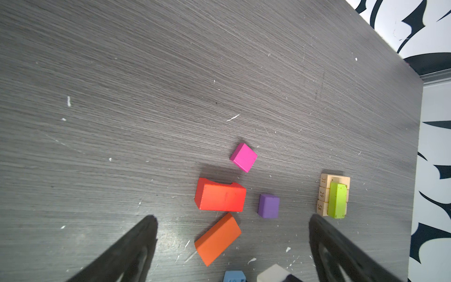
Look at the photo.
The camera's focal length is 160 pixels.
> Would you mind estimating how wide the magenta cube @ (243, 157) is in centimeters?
3.4 cm.
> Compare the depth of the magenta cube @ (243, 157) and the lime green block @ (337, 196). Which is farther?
The lime green block.
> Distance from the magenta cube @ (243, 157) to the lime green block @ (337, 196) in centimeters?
21.0 cm.
